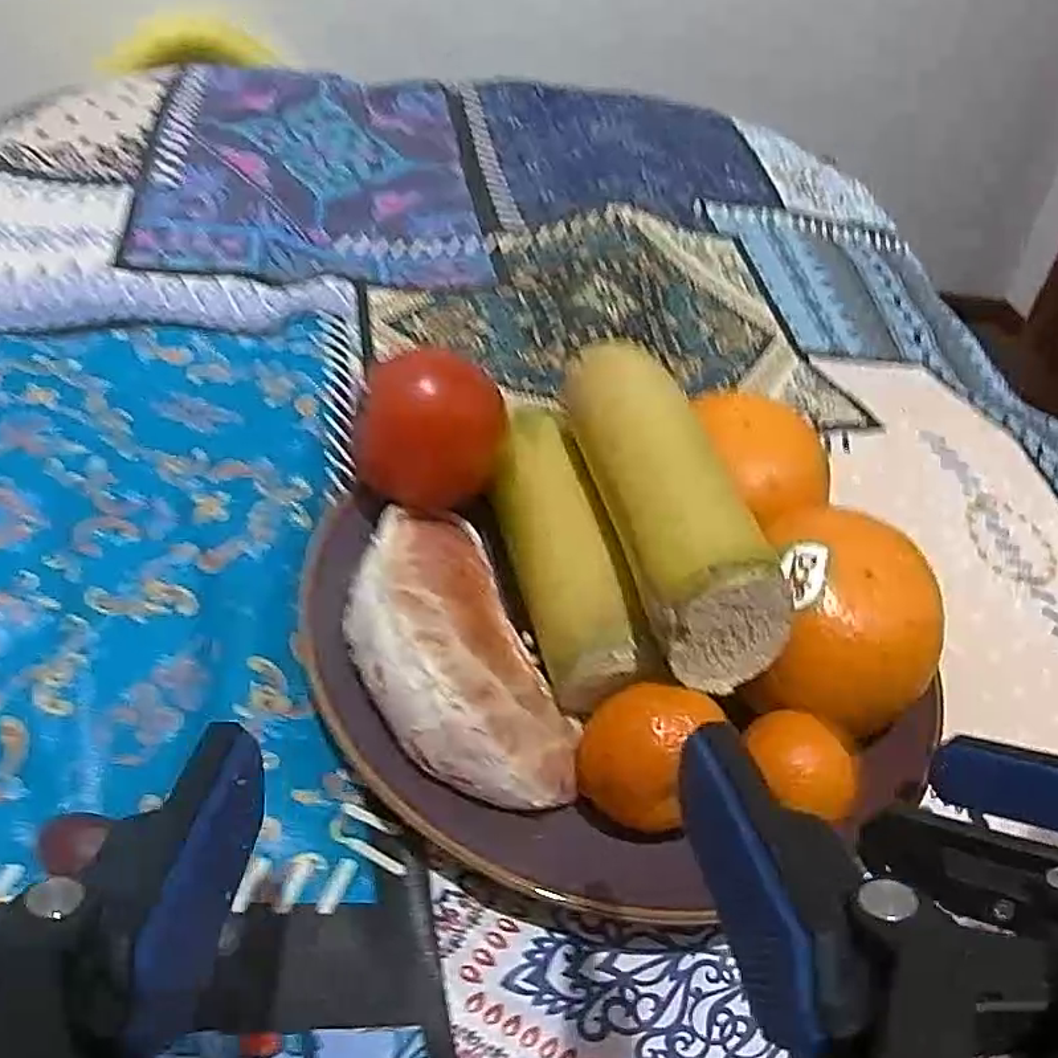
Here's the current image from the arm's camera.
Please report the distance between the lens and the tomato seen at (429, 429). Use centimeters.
23.3 cm
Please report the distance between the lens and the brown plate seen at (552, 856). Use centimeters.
17.8 cm
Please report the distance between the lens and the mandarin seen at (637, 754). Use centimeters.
17.8 cm
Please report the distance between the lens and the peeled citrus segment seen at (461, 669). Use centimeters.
19.1 cm
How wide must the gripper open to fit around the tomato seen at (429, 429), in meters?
0.043 m
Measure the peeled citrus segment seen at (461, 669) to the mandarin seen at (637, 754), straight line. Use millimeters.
46 mm
